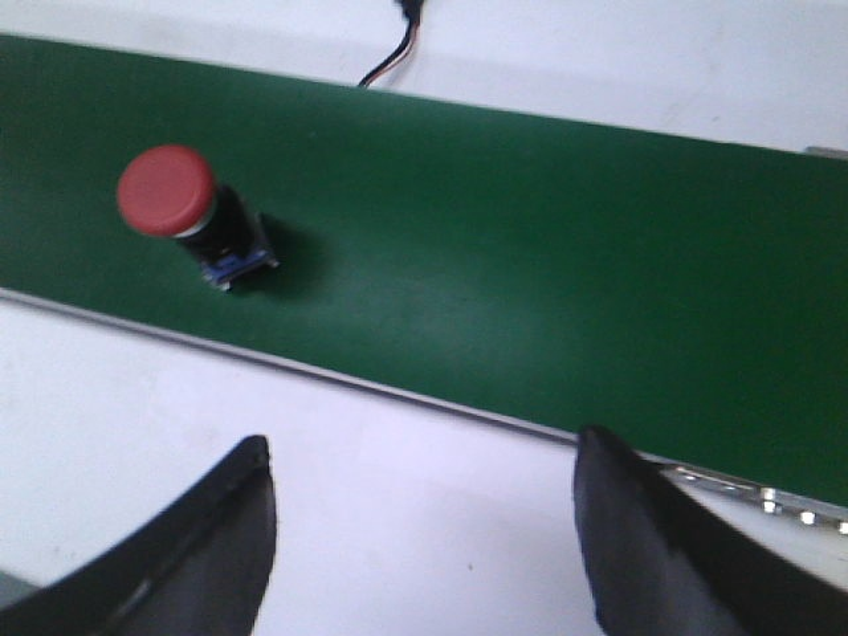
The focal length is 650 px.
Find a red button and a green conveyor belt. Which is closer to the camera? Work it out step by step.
Red button: at (166, 186), depth: about 24.3 cm
Green conveyor belt: at (563, 274), depth: about 29.5 cm
Comparison: 24.3 < 29.5
Answer: red button
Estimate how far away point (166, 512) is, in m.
0.08
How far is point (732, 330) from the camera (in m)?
0.28
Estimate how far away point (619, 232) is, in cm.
29.7
